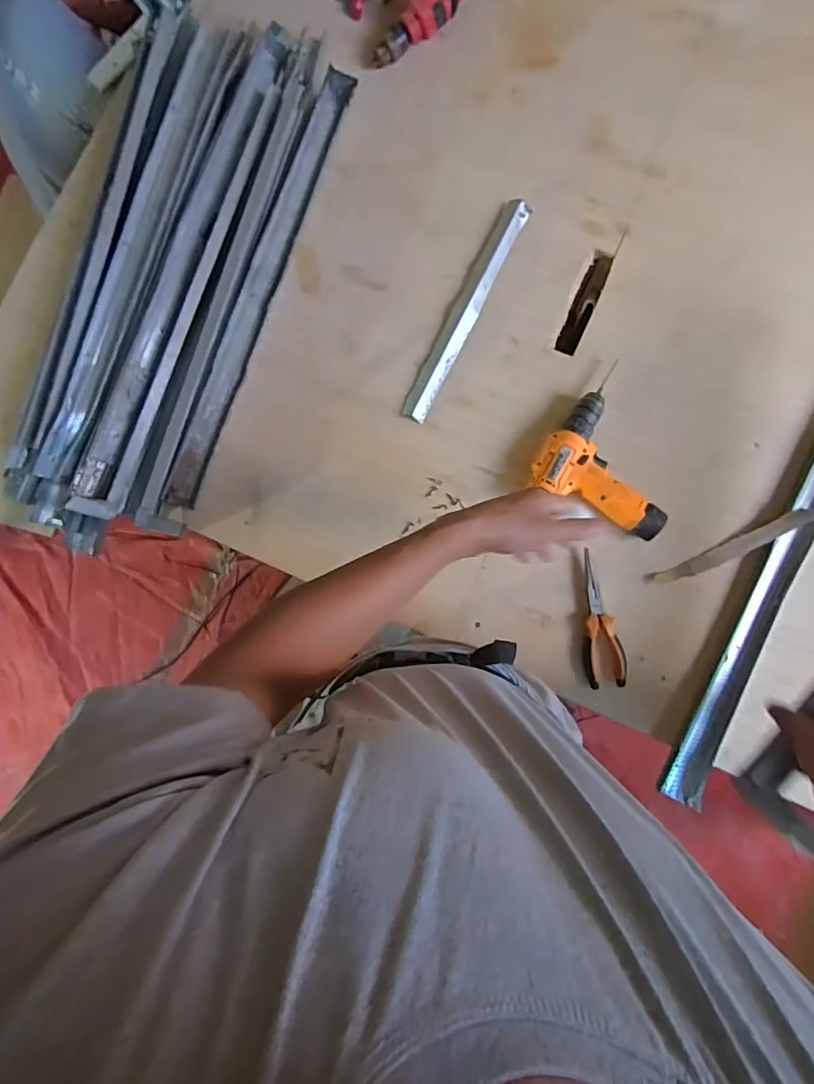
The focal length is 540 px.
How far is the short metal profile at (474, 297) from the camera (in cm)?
85.8
